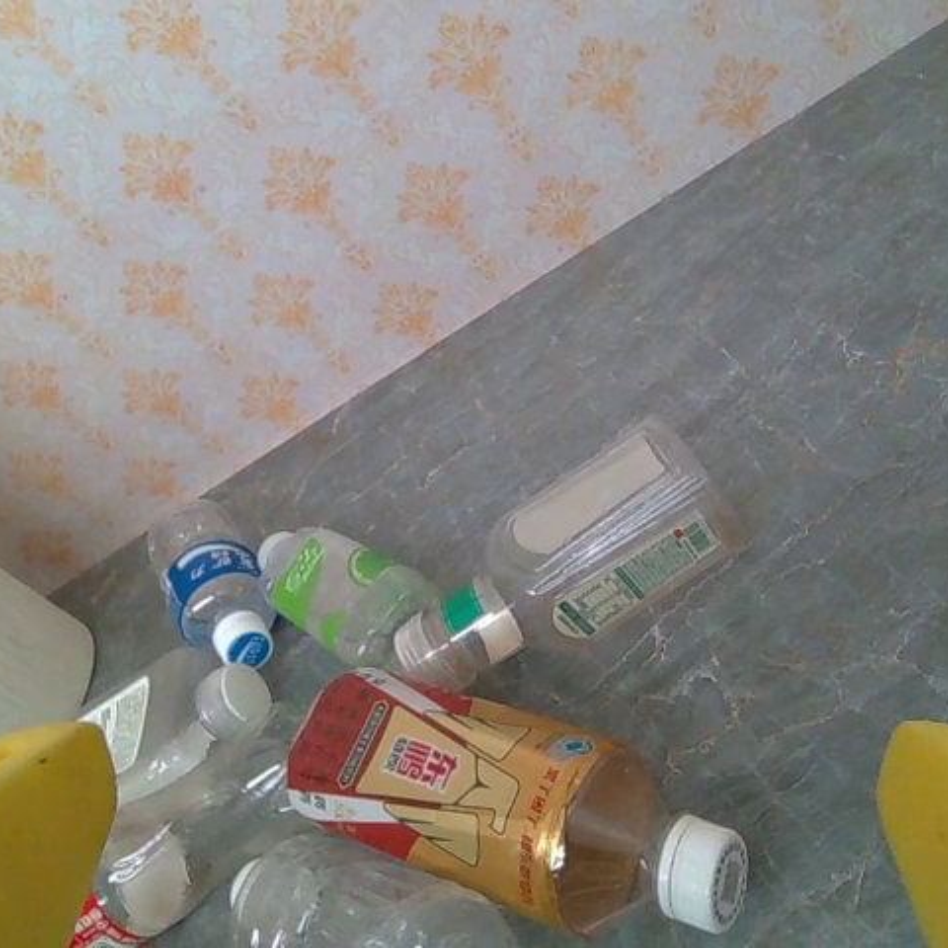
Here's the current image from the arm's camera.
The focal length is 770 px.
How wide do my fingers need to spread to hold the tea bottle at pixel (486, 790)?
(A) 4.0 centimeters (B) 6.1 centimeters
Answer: B
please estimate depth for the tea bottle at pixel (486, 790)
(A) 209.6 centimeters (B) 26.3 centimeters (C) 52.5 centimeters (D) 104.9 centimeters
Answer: B
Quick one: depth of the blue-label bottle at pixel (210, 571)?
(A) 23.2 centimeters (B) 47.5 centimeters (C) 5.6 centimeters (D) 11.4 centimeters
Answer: B
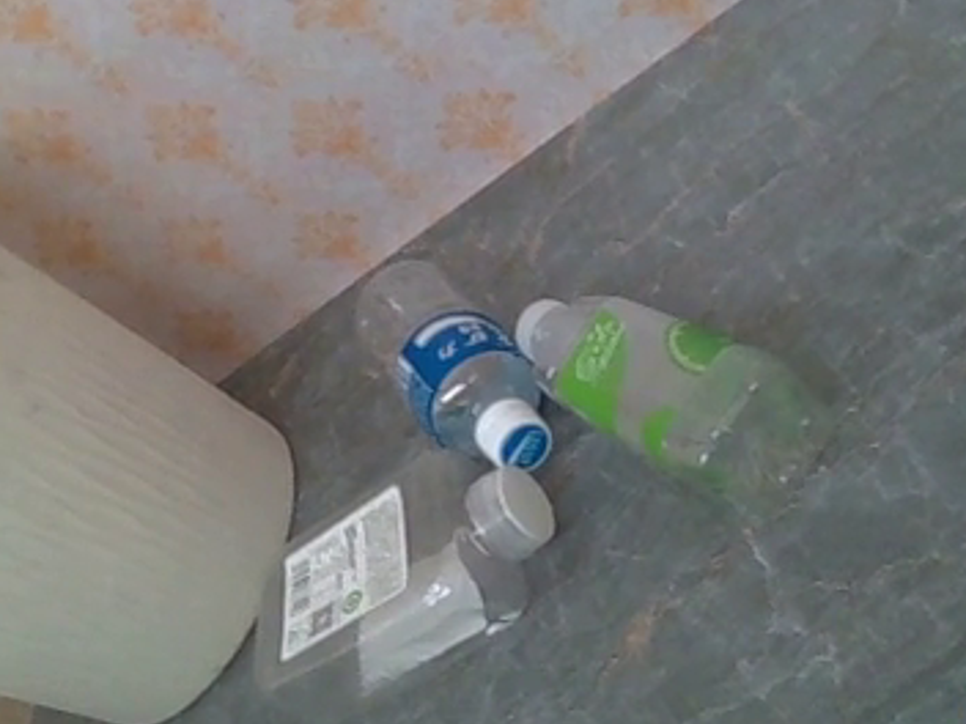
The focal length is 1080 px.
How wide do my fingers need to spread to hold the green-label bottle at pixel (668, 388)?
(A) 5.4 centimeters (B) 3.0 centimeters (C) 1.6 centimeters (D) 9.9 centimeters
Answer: A
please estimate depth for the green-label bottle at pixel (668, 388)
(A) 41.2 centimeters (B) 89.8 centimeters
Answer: A
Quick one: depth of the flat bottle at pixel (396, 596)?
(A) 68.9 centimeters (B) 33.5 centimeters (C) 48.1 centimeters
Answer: C
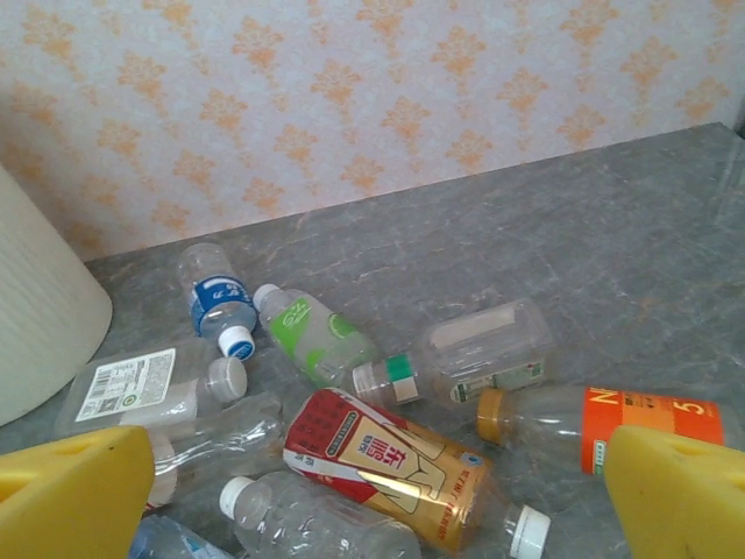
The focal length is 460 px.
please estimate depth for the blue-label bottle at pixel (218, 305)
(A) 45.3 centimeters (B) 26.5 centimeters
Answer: A
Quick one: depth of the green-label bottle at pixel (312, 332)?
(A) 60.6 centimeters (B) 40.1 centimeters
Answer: B
